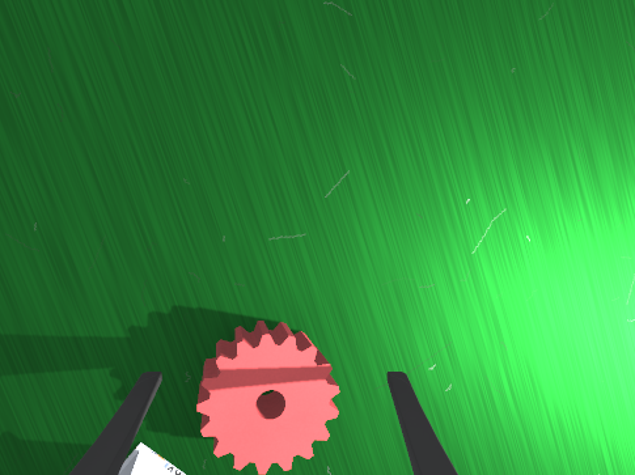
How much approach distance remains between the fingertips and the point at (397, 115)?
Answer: About 5.5 centimeters.
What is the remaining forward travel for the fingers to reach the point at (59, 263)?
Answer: About 1.5 centimeters.
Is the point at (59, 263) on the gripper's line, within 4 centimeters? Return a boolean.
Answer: False
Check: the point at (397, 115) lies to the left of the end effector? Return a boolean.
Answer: False
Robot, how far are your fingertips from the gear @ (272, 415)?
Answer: About 1.4 centimeters.
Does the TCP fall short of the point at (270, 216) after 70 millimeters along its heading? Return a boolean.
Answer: False
